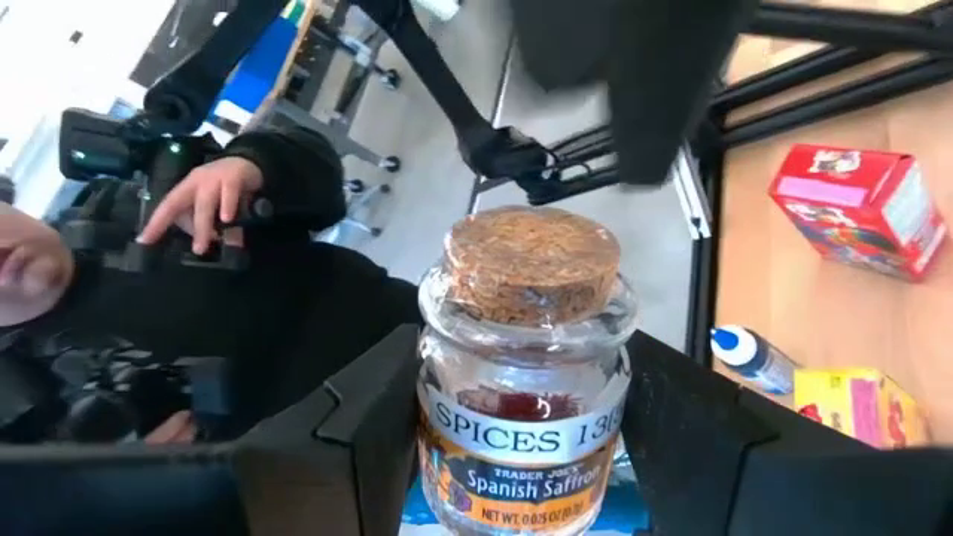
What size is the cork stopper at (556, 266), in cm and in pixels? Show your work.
Physical span ≈ 2.7 cm
Opposite edges: (448, 266), (618, 266)
Span in pixels = 618 − 448 = 170 px
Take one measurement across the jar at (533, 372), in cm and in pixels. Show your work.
Physical span ≈ 3.7 cm
Opposite edges: (422, 369), (629, 375)
Span in pixels = √((629 − 422)² + (375 − 369)²) = 207 px
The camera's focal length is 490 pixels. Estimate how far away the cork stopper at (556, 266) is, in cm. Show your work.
Distance from the camera = focal length × physical span / span in pixels = 490 × 2.7 / 170 = 7.8 cm
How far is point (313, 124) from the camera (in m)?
3.26
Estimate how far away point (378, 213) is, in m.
3.54
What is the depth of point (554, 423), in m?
0.08
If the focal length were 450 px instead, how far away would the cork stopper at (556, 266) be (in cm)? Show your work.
Distance from the camera = focal length × physical span / span in pixels = 450 × 2.7 / 170 = 7.1 cm
